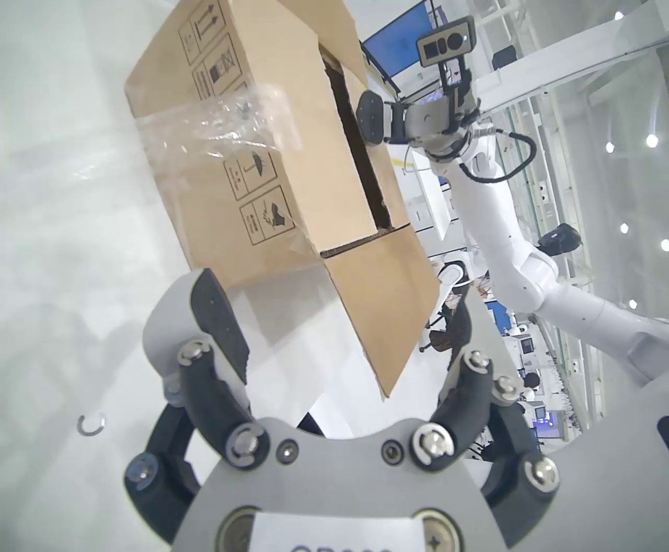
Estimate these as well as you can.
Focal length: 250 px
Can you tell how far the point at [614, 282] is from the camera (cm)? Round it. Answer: 549
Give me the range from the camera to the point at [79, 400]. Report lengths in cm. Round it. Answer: 17
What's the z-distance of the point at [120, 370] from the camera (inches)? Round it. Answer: 8
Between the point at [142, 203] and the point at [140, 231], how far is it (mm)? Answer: 30
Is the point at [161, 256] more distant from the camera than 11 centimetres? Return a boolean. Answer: True
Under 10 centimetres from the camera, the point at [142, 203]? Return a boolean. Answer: False
